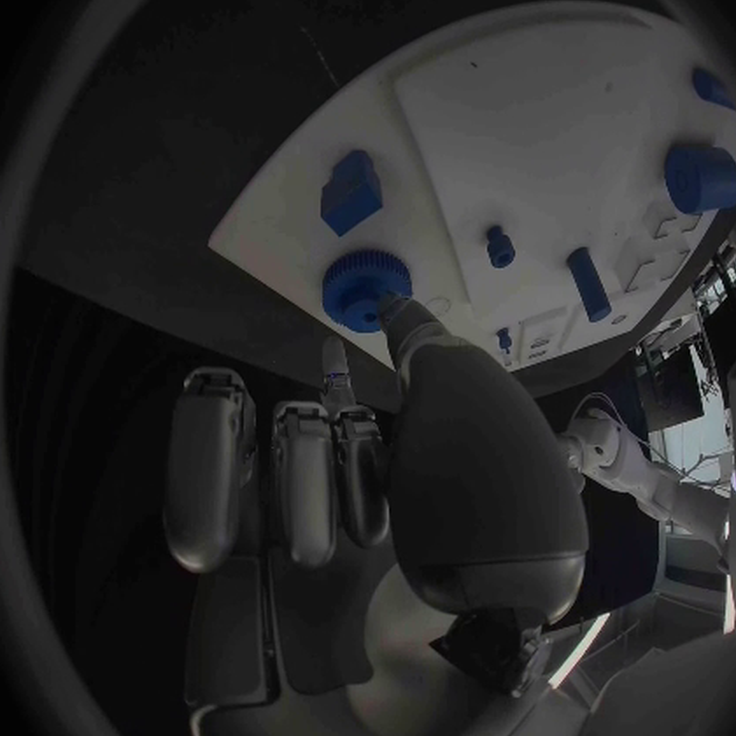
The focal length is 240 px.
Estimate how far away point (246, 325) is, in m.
0.176
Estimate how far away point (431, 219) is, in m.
0.115
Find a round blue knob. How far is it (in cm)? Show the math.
Position in the image: (370, 288)
Edges: (334, 321), (392, 256)
Span in the image = √((392 − 334)² + (321 − 256)²) = 87 px
Physical span ≈ 5.2 cm
Distance from the camera = focal length × physical span ÷ span in the image = 240 × 5.2 ÷ 87 = 14.3 cm
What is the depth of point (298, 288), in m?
0.147
